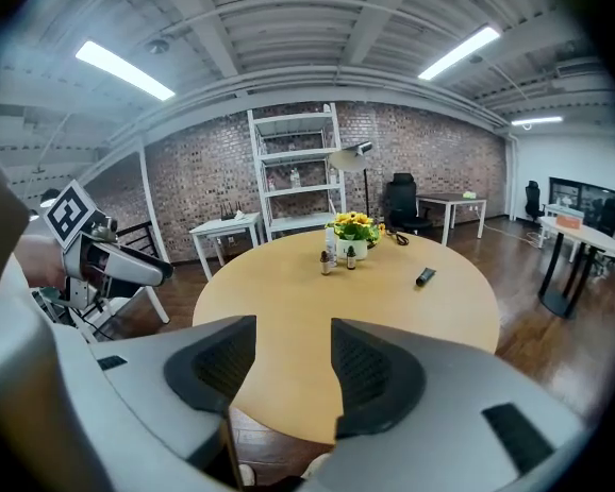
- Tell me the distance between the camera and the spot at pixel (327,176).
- About 2.34 m
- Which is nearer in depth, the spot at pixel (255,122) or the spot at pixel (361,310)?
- The spot at pixel (361,310)
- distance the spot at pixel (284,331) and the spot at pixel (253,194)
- About 2.37 m
